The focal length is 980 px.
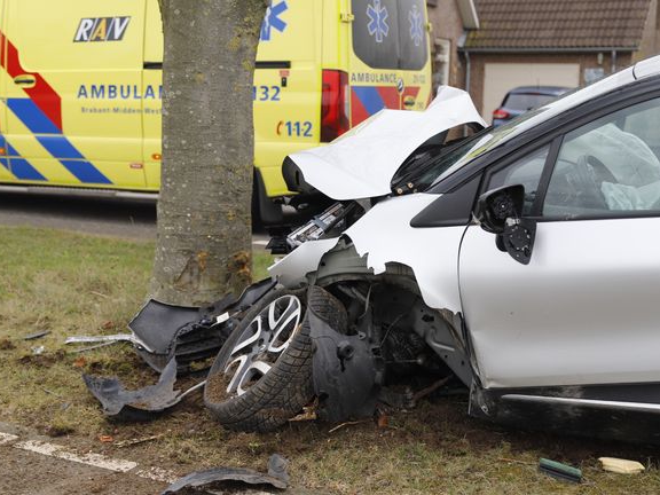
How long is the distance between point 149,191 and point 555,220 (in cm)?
663

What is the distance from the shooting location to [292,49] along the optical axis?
28.9 ft

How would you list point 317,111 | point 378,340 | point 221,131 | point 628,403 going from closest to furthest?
1. point 628,403
2. point 378,340
3. point 221,131
4. point 317,111

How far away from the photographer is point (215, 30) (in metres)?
5.04

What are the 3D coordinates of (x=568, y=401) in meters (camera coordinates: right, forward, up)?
(0.89, 3.69, -0.57)

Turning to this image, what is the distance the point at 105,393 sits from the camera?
15.1 feet

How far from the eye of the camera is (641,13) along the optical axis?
2649 cm

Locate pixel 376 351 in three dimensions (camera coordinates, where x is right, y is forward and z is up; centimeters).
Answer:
(20, 425, -45)

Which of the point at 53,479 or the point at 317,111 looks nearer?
the point at 53,479

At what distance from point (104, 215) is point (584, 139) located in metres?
7.72

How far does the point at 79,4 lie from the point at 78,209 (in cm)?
252

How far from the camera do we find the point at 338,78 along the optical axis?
870 cm

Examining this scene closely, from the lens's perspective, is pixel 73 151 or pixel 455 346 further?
pixel 73 151

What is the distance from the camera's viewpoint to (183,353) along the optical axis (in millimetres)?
4887

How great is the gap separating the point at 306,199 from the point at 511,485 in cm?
187

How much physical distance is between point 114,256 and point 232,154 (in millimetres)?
2933

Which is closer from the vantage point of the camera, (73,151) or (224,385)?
(224,385)

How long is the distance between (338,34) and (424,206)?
16.5ft

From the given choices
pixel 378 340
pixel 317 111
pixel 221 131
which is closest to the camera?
pixel 378 340

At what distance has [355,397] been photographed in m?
4.06

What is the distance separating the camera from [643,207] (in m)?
3.66

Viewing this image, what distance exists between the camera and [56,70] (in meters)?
9.80

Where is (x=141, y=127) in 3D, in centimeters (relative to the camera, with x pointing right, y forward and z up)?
(-184, 953, 117)
